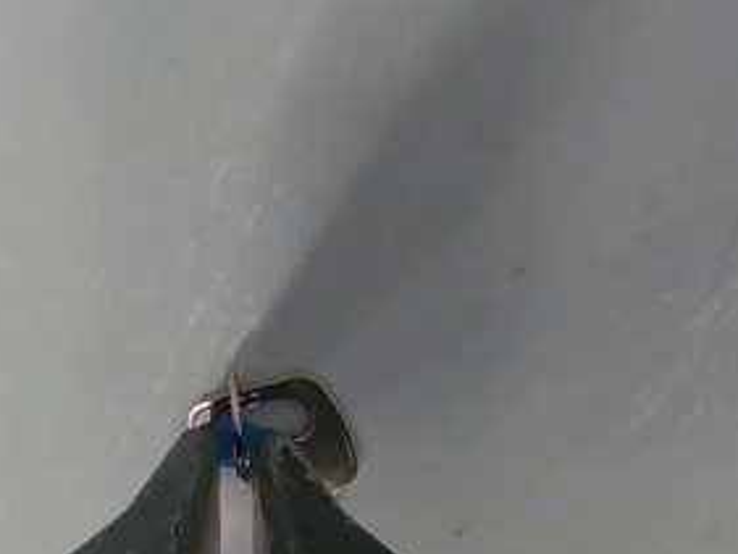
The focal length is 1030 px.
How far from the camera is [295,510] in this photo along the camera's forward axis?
4.28 inches

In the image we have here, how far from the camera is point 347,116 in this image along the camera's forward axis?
14.1 centimetres

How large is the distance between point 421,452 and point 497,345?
20 mm

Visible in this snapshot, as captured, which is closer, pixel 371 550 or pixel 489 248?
pixel 371 550

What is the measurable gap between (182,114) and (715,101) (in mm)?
70

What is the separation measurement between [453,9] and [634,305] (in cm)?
4.6

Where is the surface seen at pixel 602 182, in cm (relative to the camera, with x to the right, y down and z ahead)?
(3.0, -1.2, 14.0)

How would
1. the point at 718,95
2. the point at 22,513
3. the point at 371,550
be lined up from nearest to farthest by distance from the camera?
the point at 371,550
the point at 718,95
the point at 22,513

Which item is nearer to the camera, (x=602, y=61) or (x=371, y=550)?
(x=371, y=550)

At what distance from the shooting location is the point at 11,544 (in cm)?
16.5

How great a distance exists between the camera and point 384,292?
14.7cm

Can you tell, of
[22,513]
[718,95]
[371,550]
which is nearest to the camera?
[371,550]

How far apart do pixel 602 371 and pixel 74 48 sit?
0.09m

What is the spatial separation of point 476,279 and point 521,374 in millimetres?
15

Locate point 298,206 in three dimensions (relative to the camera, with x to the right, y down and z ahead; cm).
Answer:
(-1.0, -1.0, 14.5)

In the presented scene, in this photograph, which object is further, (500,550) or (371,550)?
(500,550)

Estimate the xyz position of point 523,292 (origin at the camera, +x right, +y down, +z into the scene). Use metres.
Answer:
(0.021, 0.002, 0.145)

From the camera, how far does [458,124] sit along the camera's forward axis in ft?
0.46

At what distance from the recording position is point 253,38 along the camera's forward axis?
140 millimetres

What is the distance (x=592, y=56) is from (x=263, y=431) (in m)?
0.07

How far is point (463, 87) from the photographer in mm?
139

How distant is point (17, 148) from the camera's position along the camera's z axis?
14.7 centimetres

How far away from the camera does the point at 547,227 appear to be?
142 mm
